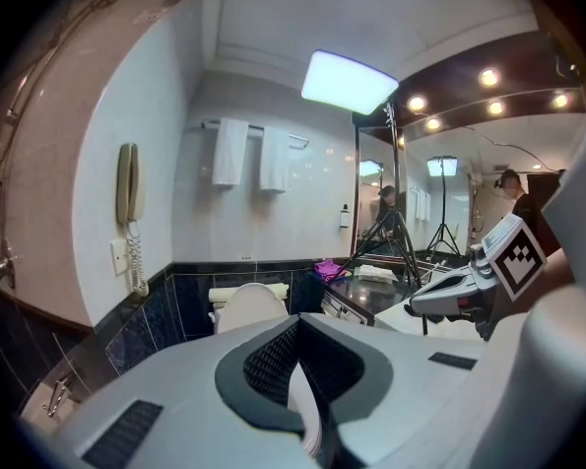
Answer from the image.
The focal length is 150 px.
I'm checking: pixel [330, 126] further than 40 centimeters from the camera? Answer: Yes
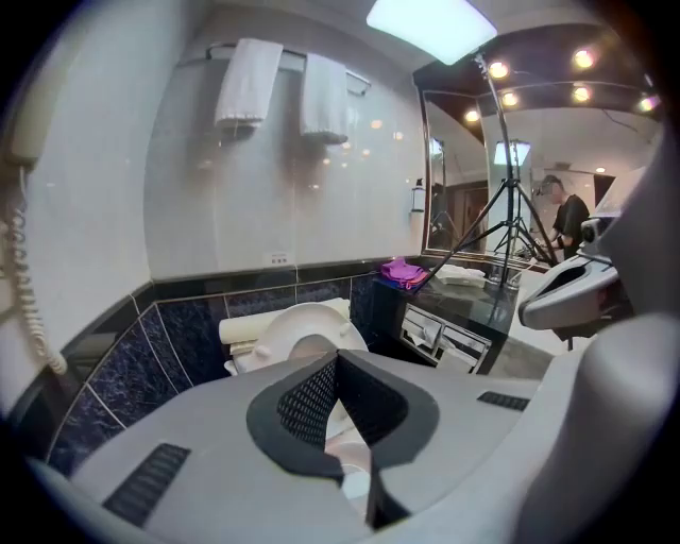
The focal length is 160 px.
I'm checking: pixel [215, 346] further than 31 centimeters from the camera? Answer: Yes
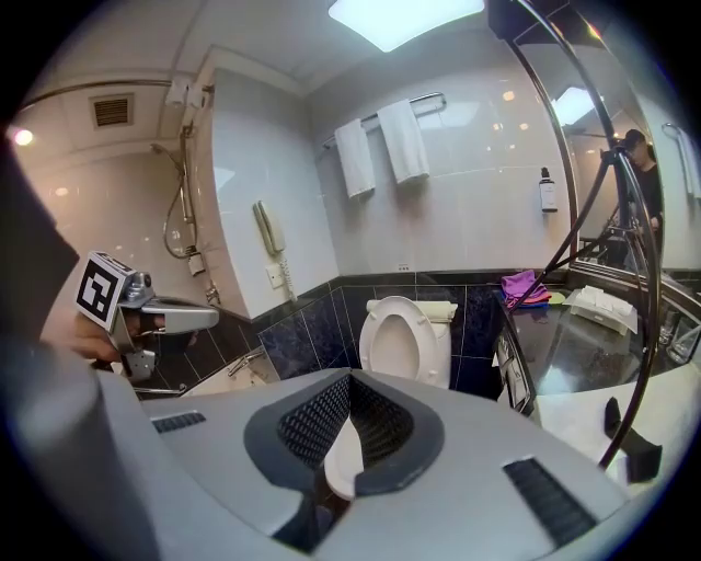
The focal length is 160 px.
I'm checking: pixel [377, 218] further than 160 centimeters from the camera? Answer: No
